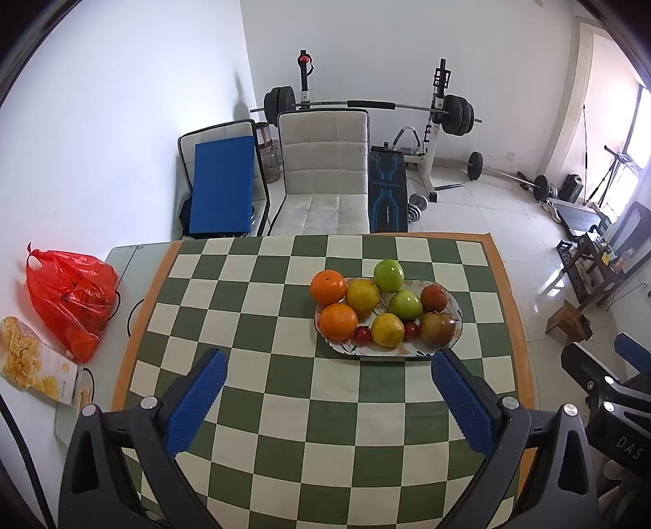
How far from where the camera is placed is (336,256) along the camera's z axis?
1.803ft

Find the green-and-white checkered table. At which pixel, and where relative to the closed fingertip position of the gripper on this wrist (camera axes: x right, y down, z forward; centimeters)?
(284, 386), offset (-7.3, 15.3, 26.1)

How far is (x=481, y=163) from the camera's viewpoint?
180.8 cm

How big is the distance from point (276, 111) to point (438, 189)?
1.419m

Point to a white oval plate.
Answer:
(457, 315)

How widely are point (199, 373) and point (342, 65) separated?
85.70 inches

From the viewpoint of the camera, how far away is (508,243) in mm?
1503

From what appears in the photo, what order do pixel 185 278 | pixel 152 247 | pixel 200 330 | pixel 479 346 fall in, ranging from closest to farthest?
pixel 479 346
pixel 200 330
pixel 185 278
pixel 152 247

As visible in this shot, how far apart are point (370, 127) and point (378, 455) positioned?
88.24 inches

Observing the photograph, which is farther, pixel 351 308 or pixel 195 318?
pixel 195 318

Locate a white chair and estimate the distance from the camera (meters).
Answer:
(325,179), 1.116 meters

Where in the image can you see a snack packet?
[32, 361]

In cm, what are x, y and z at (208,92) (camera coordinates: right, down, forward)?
(-71.0, -109.5, 105.8)

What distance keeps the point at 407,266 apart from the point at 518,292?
1303 millimetres

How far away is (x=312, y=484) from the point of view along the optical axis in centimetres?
28.9

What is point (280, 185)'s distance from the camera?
198.9cm

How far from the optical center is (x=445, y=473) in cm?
27.9

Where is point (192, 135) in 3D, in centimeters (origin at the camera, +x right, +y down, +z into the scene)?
(-64.4, -66.8, 91.9)

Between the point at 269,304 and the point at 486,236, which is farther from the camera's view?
the point at 486,236

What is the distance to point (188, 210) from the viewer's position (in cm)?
105.7

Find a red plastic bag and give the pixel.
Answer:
[68,296]

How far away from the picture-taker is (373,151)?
1.831 meters
